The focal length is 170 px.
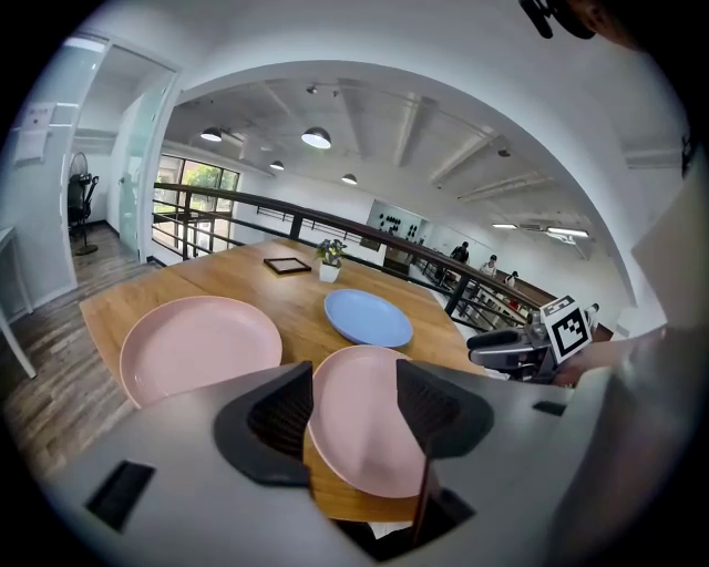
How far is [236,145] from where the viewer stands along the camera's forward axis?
3310 mm

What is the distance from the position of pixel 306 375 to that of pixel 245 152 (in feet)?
19.270

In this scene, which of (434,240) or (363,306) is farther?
(434,240)

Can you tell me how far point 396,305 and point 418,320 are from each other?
0.104 m

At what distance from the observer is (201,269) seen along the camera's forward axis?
386 mm

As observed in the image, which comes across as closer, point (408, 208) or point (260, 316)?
point (260, 316)

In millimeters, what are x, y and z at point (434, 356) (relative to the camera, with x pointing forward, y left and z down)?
(403, -215, 201)

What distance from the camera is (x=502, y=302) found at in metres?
1.893

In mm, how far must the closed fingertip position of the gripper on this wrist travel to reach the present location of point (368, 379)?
196

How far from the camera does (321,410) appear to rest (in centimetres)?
18.0

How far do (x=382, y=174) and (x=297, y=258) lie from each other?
588.4cm

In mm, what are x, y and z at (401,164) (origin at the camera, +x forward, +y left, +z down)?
(4804, -1553, -3944)

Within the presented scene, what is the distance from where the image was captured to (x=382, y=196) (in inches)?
220.67

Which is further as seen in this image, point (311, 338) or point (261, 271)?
point (261, 271)

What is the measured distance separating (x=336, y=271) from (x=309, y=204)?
254.65 inches

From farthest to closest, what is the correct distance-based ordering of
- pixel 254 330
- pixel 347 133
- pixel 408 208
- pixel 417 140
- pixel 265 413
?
1. pixel 408 208
2. pixel 347 133
3. pixel 417 140
4. pixel 254 330
5. pixel 265 413

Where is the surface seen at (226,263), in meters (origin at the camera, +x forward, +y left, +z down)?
(0.477, 0.433, -0.063)

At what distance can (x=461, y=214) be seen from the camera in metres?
5.340

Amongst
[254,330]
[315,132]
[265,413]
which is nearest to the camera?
[265,413]

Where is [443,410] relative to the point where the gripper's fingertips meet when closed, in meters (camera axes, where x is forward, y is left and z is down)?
(-0.058, -0.028, -0.002)

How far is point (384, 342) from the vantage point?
1.225 ft

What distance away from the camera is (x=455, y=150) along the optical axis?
3022 mm

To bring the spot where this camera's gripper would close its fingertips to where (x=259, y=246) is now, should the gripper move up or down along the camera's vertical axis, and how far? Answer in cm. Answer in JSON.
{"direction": "up", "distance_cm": 22.0}

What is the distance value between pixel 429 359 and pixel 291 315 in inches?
14.18

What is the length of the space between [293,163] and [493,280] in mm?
6968

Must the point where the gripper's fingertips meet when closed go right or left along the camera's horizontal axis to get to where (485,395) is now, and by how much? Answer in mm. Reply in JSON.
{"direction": "right", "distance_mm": 38}

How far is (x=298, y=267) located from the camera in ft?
2.052
